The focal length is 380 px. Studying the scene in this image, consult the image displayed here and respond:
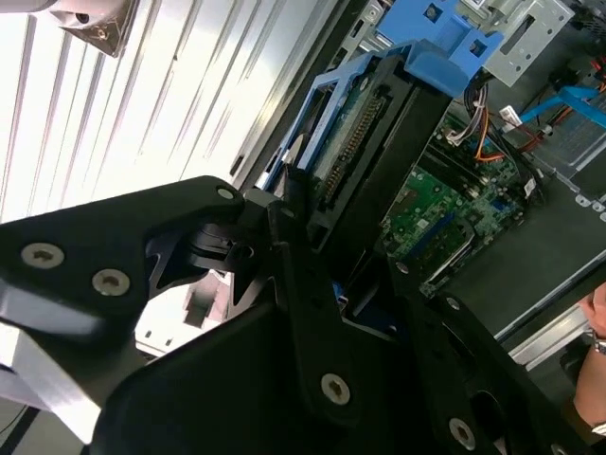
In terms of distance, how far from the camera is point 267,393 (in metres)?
0.07

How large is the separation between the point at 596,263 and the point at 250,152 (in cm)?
40.9

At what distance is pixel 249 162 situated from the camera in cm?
51.3

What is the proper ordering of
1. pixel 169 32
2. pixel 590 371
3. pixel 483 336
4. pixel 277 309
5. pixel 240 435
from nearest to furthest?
pixel 240 435 → pixel 277 309 → pixel 483 336 → pixel 169 32 → pixel 590 371

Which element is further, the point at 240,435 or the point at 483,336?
the point at 483,336

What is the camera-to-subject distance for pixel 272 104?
18.52 inches

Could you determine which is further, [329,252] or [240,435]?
[329,252]

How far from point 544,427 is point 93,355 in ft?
0.31

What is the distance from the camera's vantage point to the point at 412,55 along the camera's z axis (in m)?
0.11

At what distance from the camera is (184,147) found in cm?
50.2

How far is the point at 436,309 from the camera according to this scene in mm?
115

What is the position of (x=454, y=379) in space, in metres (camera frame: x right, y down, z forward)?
(0.032, 0.033, 0.079)

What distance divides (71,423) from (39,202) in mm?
611

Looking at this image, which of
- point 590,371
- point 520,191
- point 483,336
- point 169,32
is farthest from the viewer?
point 590,371

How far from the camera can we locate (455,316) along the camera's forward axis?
4.38 inches

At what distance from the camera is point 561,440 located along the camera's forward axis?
80mm

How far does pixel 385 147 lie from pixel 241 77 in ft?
1.26

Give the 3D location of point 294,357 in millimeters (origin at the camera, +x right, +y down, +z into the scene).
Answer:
(-1, 24, 68)

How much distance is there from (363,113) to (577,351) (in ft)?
2.84

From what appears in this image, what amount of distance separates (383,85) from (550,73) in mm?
431

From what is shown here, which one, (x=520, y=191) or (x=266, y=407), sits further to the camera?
(x=520, y=191)

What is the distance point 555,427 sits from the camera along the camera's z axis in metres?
0.08

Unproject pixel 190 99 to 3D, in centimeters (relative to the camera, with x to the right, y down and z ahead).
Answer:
(-13.8, -15.9, 46.9)
